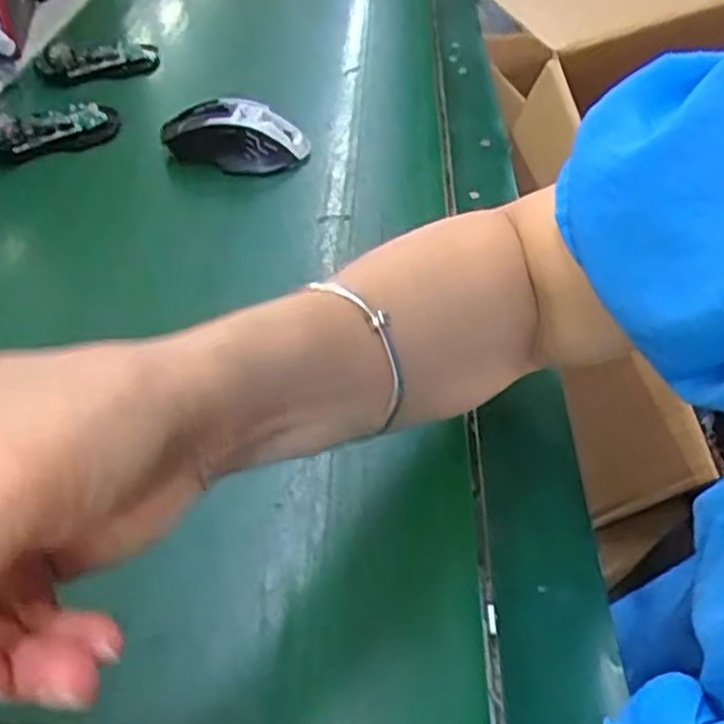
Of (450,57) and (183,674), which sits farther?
(450,57)

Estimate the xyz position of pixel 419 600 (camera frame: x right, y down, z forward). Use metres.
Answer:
(0.025, 0.106, 0.338)

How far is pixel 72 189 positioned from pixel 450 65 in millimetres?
410

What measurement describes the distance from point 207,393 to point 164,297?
1.443 feet

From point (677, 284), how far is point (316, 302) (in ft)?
0.396

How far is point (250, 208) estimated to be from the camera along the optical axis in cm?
57.8

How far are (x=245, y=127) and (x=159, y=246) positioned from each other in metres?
0.118

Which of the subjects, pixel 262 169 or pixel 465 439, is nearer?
pixel 465 439

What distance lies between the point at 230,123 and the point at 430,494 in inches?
13.42

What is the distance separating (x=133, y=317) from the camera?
62.4cm

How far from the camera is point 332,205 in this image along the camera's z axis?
1.841 ft

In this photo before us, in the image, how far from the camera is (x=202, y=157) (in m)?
0.581

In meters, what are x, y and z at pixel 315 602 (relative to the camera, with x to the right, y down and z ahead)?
(-0.020, 0.104, 0.330)

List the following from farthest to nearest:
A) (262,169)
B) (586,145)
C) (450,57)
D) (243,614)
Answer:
(450,57) → (262,169) → (243,614) → (586,145)

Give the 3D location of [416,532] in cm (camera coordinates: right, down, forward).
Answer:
(2.5, 8.0, 35.7)

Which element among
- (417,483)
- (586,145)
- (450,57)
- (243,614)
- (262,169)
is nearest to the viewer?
(586,145)

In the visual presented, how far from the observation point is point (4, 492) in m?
0.156

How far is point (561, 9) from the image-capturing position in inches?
30.99

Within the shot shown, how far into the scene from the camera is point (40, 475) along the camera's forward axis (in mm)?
162

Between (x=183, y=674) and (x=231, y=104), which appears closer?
(x=183, y=674)

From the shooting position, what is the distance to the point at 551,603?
323 mm

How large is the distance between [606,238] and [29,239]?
0.485 meters

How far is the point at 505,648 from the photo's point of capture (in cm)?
31.7
